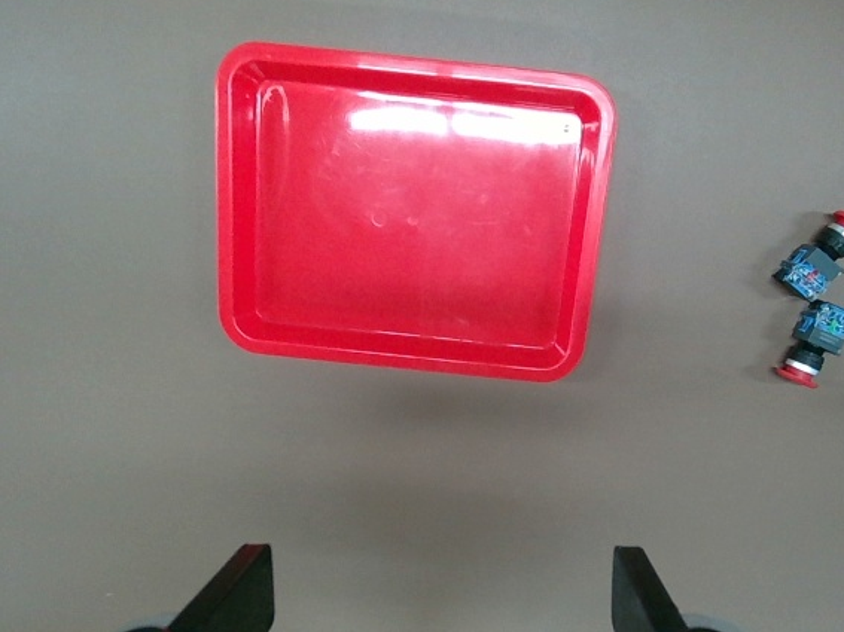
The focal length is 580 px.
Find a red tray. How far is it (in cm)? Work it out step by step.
Pixel: (414, 67)
Endpoints: (216, 193), (600, 233)
Size in the image = sqrt((600 - 216)^2 + (233 - 193)^2) = 386 px
Real size ≈ 33.2 cm
Distance from the camera = focal length * real size / size in the image = 580 * 33.2 / 386 = 49.9 cm
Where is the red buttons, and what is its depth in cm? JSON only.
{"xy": [817, 262], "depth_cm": 50.0}
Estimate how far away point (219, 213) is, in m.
0.497
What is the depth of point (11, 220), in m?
0.533
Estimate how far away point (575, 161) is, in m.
0.509
